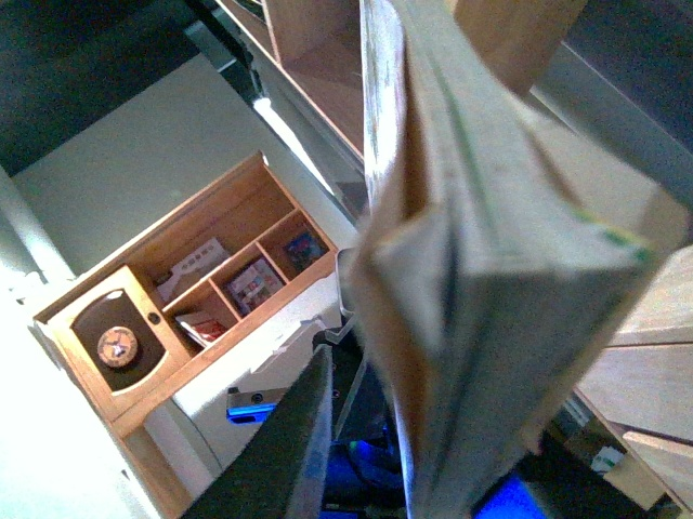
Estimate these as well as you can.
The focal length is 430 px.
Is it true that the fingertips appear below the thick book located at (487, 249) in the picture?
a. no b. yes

b

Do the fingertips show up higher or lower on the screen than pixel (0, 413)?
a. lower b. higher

b

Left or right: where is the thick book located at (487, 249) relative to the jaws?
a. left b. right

b

